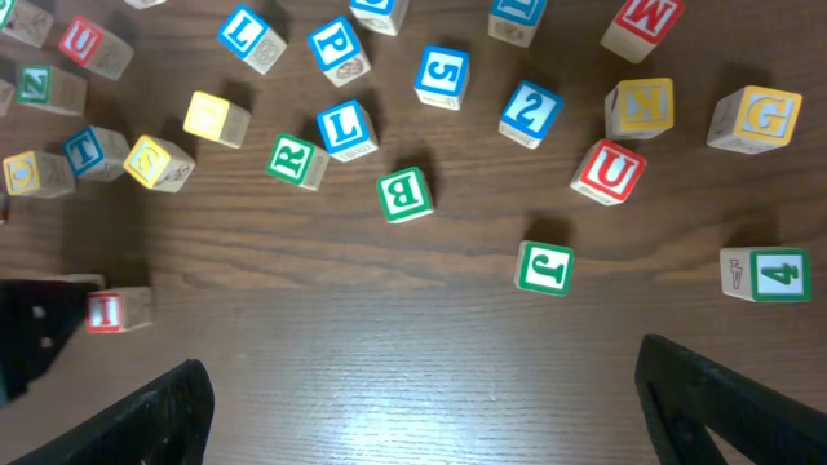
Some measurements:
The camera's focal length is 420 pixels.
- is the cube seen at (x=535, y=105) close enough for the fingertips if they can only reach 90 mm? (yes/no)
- No.
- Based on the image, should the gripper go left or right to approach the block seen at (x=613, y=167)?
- Right.
